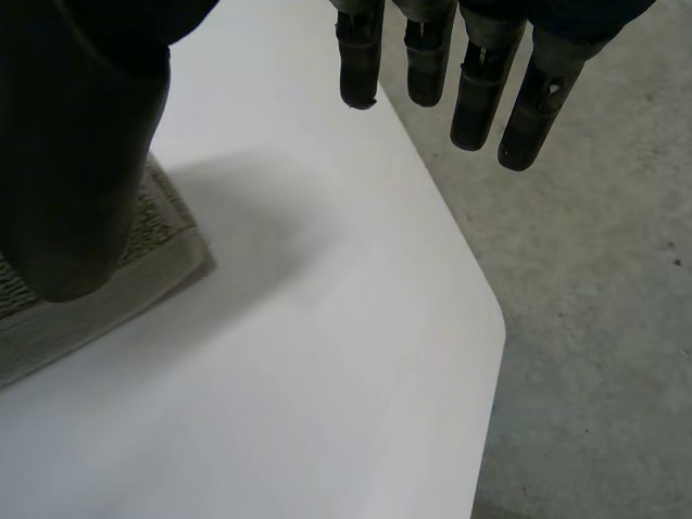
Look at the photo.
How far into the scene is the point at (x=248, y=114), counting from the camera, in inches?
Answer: The camera is 12.0 inches from the point at (x=248, y=114).
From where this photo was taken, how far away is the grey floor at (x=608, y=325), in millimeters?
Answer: The depth is 552 millimeters.
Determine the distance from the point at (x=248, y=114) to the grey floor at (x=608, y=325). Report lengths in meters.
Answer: It comes to 0.515 meters.
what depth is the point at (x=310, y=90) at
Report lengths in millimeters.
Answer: It's 398 millimeters away.
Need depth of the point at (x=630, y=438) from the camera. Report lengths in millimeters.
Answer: Approximately 597 millimeters.
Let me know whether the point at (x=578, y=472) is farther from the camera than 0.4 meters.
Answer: yes
